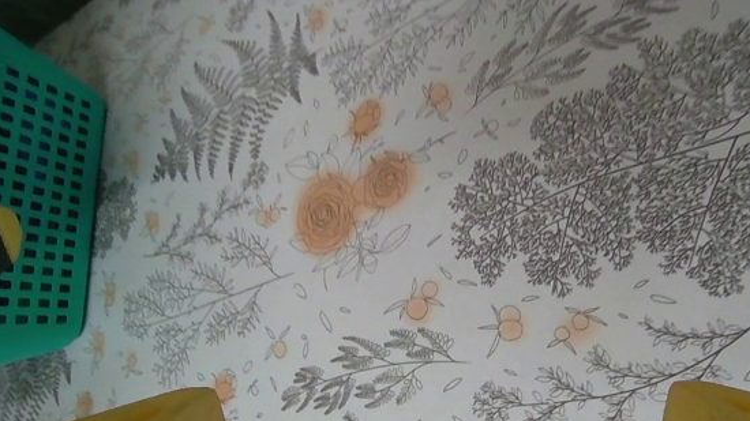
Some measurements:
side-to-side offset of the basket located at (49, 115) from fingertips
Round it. About 0.27 m left, I think.
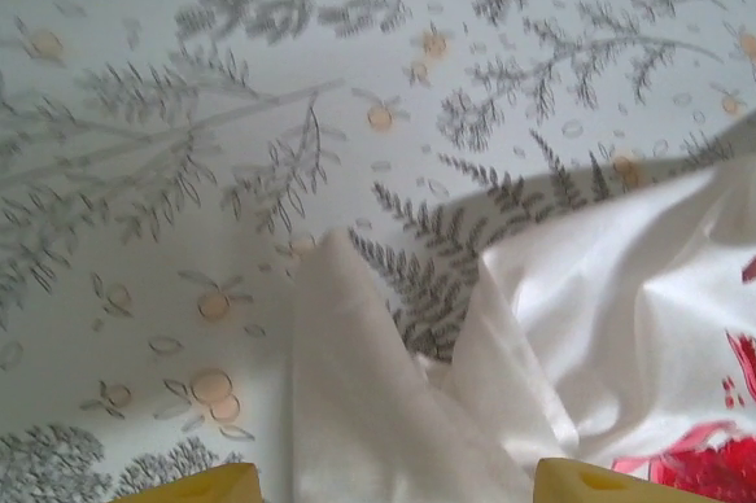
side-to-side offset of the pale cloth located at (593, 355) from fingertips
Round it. About 0.07 m right, I think.
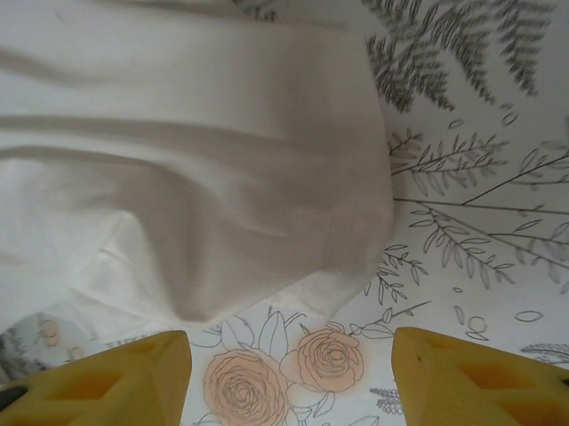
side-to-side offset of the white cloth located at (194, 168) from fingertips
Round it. About 0.04 m left, I think.
